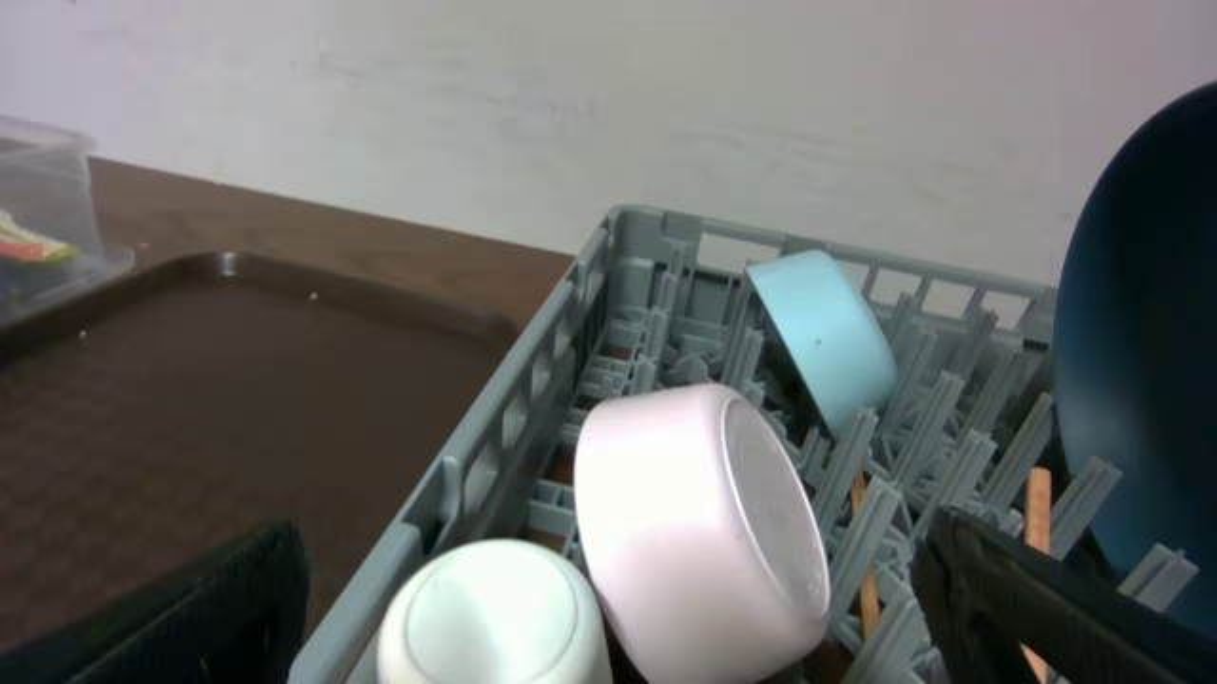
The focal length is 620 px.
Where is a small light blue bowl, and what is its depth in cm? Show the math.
Pixel: (818, 306)
Edge pixels: (790, 353), (869, 312)
Apparent size = √((869 − 790)² + (353 − 312)²) = 89 px
True size ≈ 4.9 cm
Depth = focal length × true size ÷ apparent size = 620 × 4.9 ÷ 89 = 34.1 cm
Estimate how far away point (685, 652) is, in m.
0.19
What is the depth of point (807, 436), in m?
0.40
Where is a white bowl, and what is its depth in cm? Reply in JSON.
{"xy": [704, 550], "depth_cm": 18.9}
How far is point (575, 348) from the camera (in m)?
0.39
